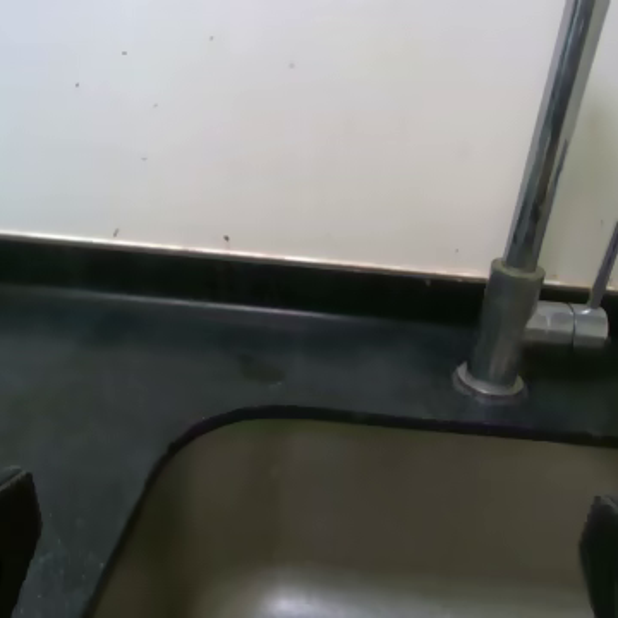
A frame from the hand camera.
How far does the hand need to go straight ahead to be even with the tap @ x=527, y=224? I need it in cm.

29.0

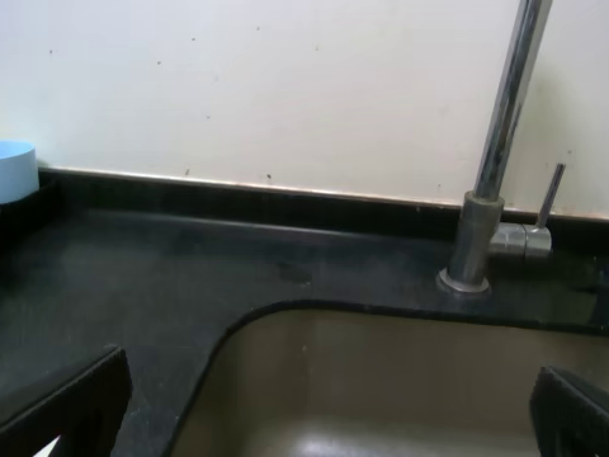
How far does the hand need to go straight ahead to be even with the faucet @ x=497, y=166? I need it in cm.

28.9

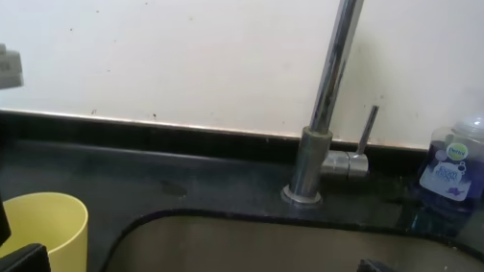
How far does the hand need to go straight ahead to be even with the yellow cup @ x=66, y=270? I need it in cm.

8.4

